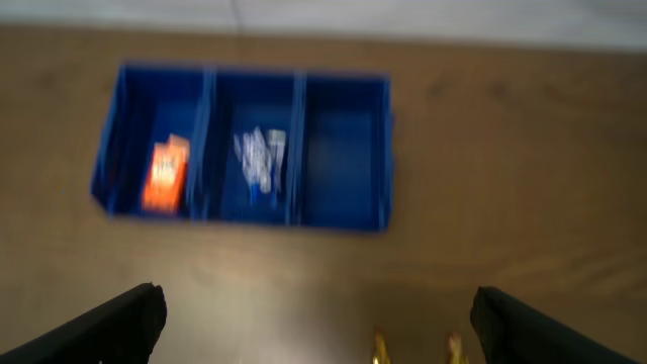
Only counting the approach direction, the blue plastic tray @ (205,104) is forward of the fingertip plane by 27cm.
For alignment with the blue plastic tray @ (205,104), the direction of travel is left.
